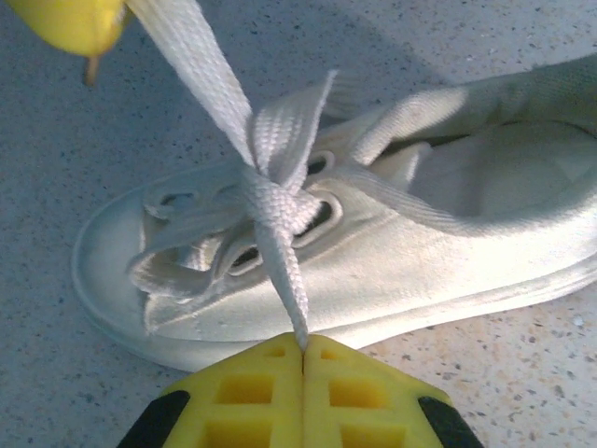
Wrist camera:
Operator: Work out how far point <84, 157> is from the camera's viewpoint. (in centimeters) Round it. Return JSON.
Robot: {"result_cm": 26}
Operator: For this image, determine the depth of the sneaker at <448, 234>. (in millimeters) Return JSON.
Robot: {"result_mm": 98}
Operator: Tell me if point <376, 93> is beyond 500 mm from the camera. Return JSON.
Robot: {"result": false}
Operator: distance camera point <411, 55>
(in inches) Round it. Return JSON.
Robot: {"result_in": 9}
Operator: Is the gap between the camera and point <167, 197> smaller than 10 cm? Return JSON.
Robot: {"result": false}
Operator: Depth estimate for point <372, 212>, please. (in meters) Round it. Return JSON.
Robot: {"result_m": 0.10}
